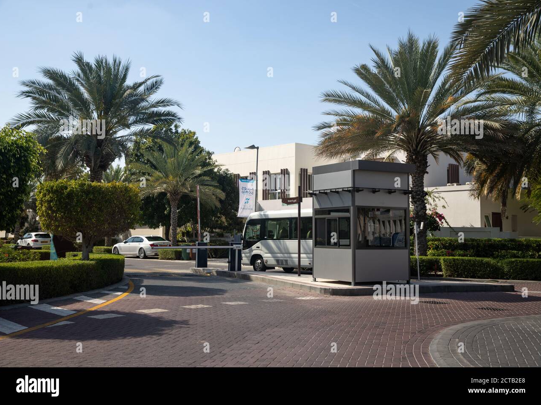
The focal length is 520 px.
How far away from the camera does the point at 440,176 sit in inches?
1550

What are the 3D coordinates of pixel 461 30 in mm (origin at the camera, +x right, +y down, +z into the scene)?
(3588, -3232, 9717)

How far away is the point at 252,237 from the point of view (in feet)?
77.5

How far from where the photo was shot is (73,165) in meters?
23.8

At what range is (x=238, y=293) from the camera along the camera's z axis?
1438 centimetres

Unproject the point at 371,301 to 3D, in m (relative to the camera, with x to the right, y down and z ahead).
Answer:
(2.49, 2.47, 12.82)

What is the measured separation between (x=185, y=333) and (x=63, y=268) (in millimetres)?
6328

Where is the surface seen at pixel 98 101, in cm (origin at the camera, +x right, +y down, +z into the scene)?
(-756, -444, 2269)

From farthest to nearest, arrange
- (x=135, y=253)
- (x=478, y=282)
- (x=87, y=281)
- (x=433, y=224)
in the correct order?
(x=135, y=253)
(x=433, y=224)
(x=478, y=282)
(x=87, y=281)

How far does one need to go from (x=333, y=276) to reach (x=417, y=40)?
395 inches

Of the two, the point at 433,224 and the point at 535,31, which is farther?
the point at 433,224

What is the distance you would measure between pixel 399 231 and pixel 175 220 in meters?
20.7

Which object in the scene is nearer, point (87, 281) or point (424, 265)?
point (87, 281)

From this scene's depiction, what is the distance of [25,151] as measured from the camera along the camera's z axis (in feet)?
37.7

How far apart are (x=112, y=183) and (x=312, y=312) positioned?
32.1 feet

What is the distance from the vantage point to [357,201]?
1514cm

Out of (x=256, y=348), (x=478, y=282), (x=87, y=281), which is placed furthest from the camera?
(x=478, y=282)

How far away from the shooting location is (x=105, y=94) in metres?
22.9

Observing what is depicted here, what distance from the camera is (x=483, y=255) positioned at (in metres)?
22.0

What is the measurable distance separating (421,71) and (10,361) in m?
16.9

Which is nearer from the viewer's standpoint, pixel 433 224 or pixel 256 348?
pixel 256 348

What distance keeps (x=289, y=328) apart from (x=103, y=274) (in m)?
8.56
